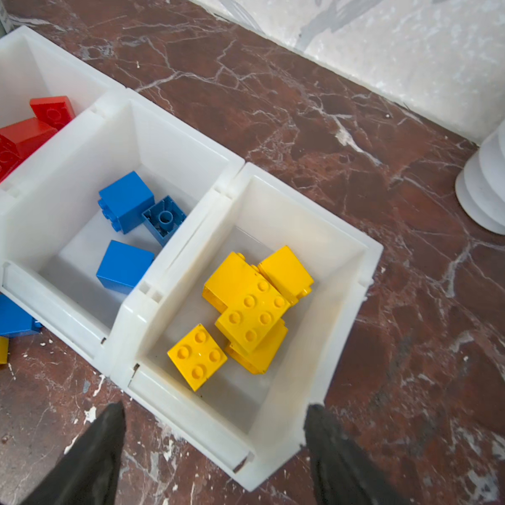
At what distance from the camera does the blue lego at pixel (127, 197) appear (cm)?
In camera coordinates, the blue lego at pixel (127, 197) has a depth of 25.8 centimeters.
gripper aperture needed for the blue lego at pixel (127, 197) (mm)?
From the image, the width of the blue lego at pixel (127, 197) is estimated at 45 millimeters.
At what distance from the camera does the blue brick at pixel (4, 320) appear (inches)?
The depth of the blue brick at pixel (4, 320) is 9.0 inches.
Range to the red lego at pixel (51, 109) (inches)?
In this image, the depth of the red lego at pixel (51, 109) is roughly 11.0 inches.
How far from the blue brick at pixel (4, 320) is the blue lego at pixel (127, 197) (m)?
As the crow flies, the blue lego at pixel (127, 197) to the blue brick at pixel (4, 320) is 0.135 meters.
